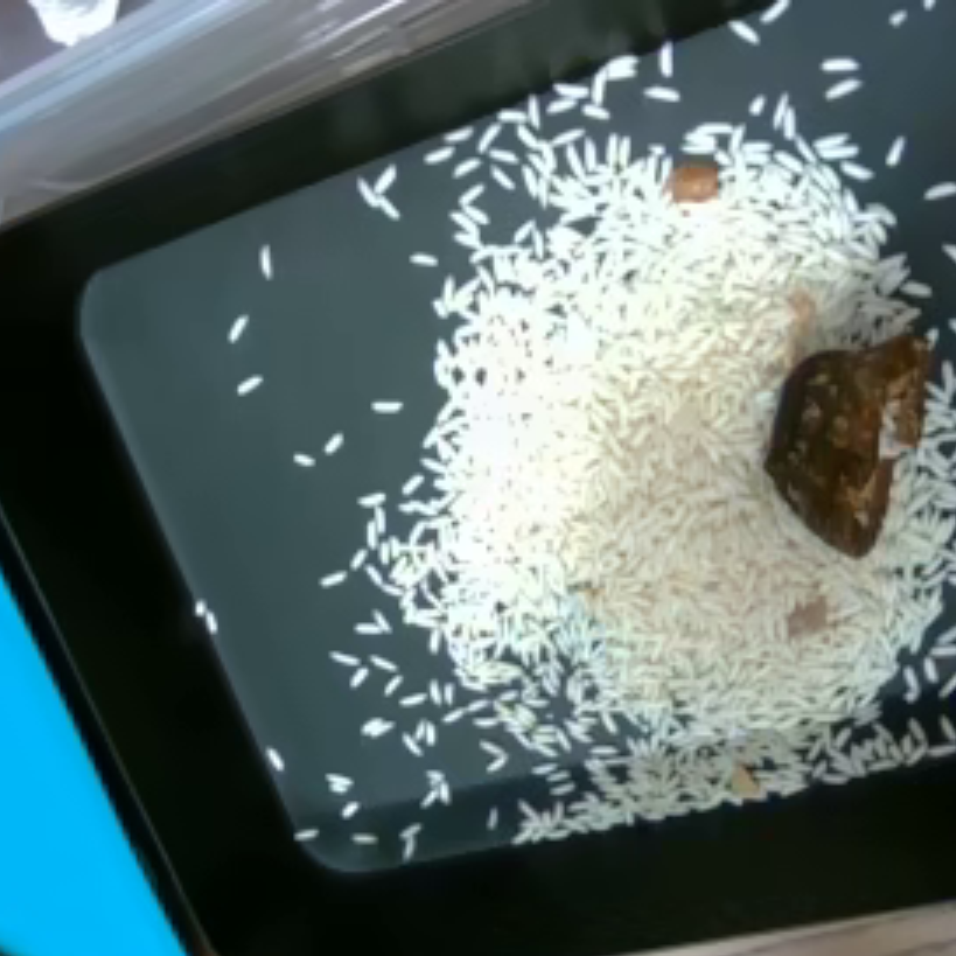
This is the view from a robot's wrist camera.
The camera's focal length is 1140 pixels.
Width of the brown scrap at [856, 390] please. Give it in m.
Around 0.026 meters, I'd say.

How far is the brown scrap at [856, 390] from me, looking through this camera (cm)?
21.7 centimeters.

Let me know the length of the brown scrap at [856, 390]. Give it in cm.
close to 3.6 centimeters

